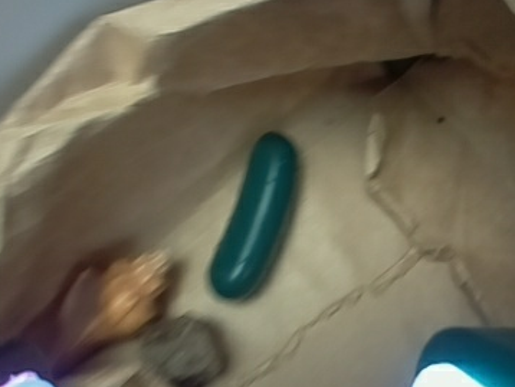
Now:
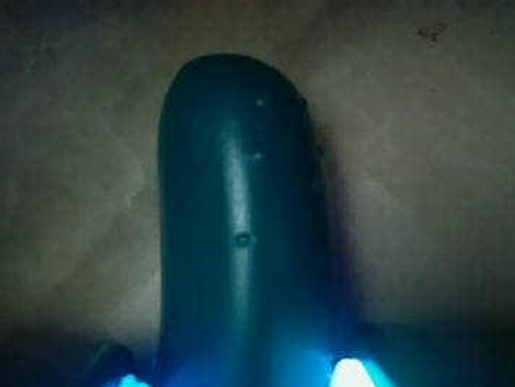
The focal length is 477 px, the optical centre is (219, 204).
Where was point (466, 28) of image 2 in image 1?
[340, 124]
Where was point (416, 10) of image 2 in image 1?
[323, 115]
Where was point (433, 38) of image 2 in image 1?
[327, 125]
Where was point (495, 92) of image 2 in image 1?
[344, 147]
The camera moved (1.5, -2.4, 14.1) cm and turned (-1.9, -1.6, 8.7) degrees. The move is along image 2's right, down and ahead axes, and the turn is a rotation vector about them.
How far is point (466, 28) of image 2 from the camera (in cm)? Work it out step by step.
In image 1: (340, 124)
Lens distortion: too large to triangulate
Estimated depth ≈ 7.4 cm
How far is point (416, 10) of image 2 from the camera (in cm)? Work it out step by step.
In image 1: (323, 115)
Lens distortion: small
With the camera's turn undone = (323, 115) rotated by (1.9, 1.6, -8.7) degrees = (322, 82)
Parallax in x = 322 - 416 = -94 px
Pixels from centre = 322 - 219 = 103 px
Depth = (focal length · move right - pixels from centre · move ahead) / parallax = (477 · 1.5 - 103 · 14.1) / (-94) = (715.5 - 1452.3) / (-94) = -736.8 / (-94) = 7.8 cm
